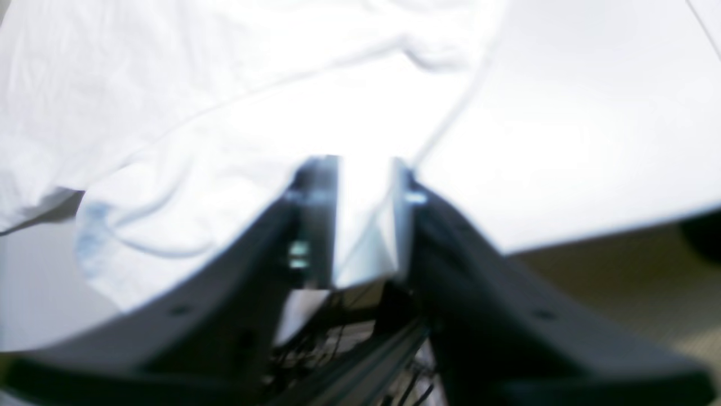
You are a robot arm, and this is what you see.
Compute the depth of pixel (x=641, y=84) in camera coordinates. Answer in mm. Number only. 118
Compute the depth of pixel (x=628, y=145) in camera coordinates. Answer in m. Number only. 0.116
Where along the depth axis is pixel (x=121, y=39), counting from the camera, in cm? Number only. 25.0
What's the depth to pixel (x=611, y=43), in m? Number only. 0.123
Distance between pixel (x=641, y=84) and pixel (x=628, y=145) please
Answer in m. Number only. 0.025
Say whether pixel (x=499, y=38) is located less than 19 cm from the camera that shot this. yes
